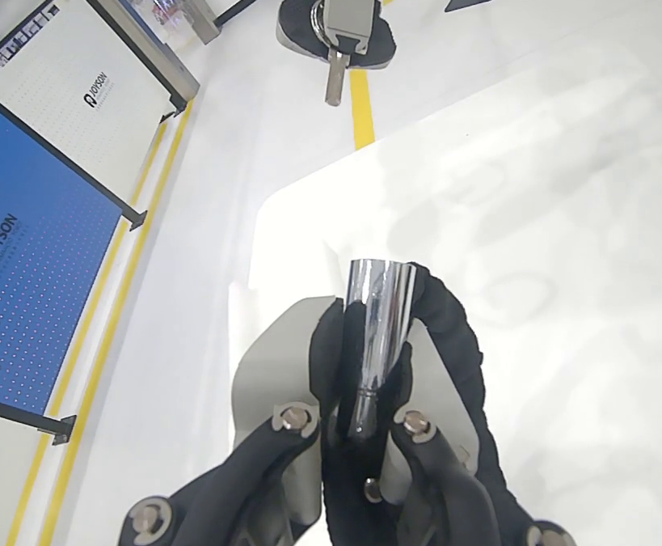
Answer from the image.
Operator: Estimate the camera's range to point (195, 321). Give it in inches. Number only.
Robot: 70.0
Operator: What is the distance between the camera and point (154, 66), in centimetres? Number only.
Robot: 353.2
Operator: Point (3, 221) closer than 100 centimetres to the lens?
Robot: No
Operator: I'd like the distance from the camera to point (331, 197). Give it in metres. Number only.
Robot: 0.656
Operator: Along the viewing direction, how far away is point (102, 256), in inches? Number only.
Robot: 96.3
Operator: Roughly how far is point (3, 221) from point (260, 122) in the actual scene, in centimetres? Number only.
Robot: 155.2
